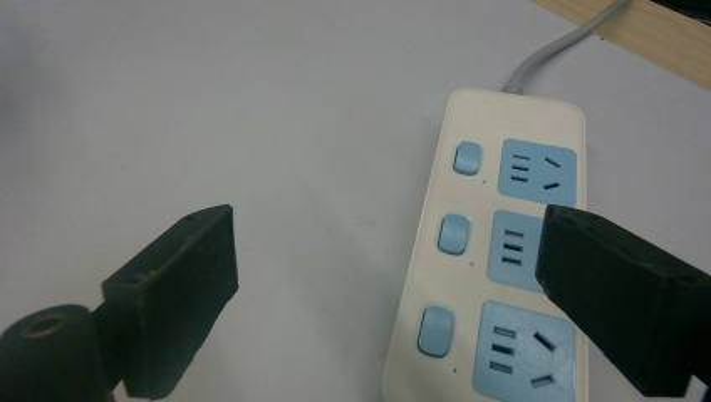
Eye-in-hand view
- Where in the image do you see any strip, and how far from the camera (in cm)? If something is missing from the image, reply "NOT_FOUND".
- x=493, y=252, 15.2 cm
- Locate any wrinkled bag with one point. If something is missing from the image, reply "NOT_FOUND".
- NOT_FOUND
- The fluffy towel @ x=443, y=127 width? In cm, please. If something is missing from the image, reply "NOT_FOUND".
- NOT_FOUND
